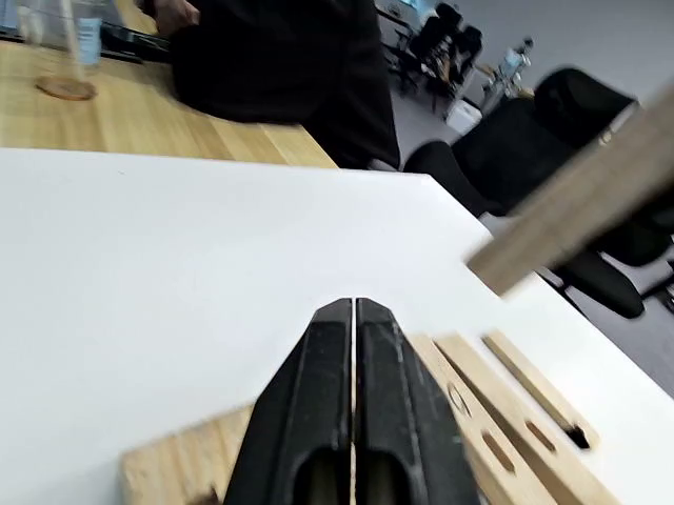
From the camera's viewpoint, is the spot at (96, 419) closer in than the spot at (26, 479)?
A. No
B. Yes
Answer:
A
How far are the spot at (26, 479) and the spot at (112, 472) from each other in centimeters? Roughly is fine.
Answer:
4 cm
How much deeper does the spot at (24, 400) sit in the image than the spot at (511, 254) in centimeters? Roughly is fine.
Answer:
4 cm
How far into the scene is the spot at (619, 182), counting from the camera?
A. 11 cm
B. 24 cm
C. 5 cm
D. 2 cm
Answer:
A
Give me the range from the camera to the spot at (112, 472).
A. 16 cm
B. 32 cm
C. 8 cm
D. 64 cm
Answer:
A
